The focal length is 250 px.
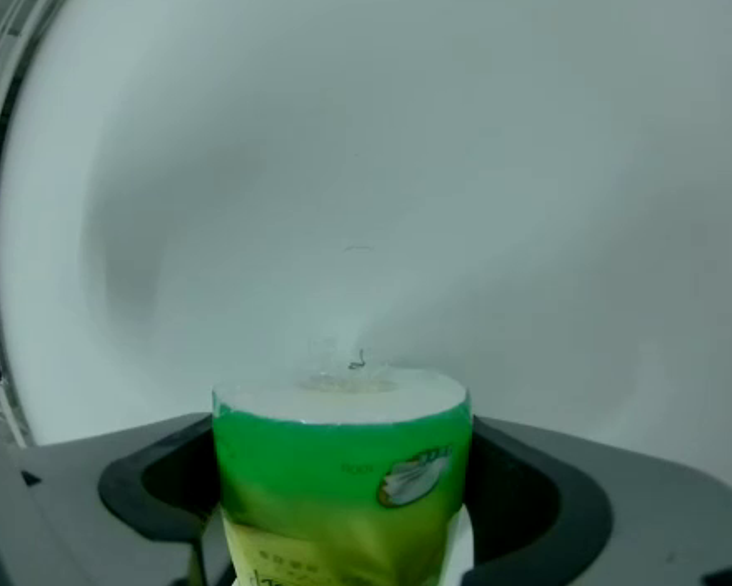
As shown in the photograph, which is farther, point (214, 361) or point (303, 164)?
point (214, 361)

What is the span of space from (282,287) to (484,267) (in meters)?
0.113

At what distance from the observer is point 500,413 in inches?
5.31

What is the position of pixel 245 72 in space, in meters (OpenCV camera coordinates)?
(-0.077, -0.151, 0.125)

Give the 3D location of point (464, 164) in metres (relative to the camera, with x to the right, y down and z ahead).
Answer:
(0.052, -0.066, 0.119)

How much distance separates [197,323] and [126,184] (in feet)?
0.475

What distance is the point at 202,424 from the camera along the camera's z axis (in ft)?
0.196

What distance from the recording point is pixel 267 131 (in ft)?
0.428

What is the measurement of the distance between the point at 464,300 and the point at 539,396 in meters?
0.077

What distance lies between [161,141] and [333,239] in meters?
0.166

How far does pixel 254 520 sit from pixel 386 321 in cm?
10.8

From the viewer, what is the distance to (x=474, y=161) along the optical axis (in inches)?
4.65

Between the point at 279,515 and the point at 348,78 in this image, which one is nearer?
the point at 279,515

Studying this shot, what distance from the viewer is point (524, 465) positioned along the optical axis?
0.047 meters

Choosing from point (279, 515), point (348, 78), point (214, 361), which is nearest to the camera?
point (279, 515)

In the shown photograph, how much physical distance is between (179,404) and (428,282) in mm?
226

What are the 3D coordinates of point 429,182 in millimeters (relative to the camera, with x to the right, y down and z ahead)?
(33, -57, 123)

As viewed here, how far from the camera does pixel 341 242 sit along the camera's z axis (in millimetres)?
135

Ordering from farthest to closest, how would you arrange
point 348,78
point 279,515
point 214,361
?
point 214,361 → point 348,78 → point 279,515

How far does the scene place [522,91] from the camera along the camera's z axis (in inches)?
4.21

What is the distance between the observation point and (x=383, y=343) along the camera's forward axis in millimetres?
140

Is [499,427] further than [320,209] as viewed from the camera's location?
No

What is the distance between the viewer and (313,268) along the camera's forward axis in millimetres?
139
